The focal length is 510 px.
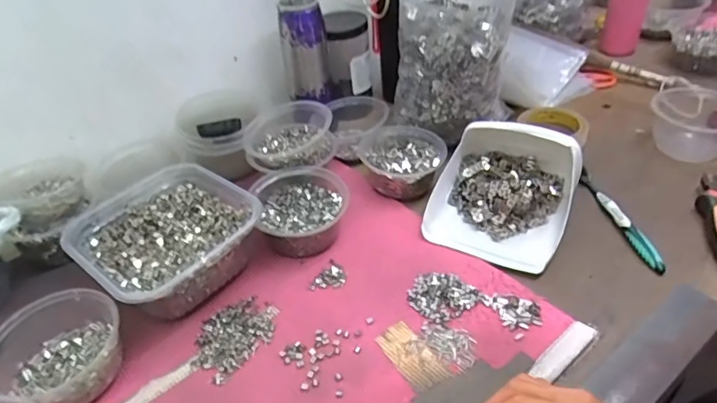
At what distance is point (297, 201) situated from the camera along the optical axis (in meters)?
0.616

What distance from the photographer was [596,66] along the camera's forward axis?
2.839 ft

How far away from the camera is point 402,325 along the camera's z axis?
0.500 metres

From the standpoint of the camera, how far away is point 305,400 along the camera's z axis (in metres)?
0.450

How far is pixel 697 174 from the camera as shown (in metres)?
0.646

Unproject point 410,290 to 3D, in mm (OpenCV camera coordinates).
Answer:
(54, 93, 529)

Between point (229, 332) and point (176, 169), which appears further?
point (176, 169)

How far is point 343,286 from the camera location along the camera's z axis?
1.792ft

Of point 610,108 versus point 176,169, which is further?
point 610,108

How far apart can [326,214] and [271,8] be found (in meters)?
0.357

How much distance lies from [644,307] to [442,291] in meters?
0.198

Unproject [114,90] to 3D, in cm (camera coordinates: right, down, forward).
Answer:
(-31.4, -14.3, 65.2)

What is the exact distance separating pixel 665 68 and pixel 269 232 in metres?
0.717

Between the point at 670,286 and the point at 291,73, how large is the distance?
1.809ft

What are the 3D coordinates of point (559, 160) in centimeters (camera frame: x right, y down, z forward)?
(25.3, -5.1, 63.8)

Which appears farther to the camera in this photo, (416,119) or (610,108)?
(610,108)

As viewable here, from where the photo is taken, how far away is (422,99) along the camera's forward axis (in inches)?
26.93

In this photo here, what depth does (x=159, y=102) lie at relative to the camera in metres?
0.697

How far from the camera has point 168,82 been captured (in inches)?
27.45

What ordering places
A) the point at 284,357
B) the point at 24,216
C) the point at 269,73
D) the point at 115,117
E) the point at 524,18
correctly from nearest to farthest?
the point at 284,357
the point at 24,216
the point at 115,117
the point at 269,73
the point at 524,18

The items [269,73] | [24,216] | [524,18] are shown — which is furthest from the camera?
[524,18]

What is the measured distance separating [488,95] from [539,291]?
0.924 feet

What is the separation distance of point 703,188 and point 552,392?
1.282 feet
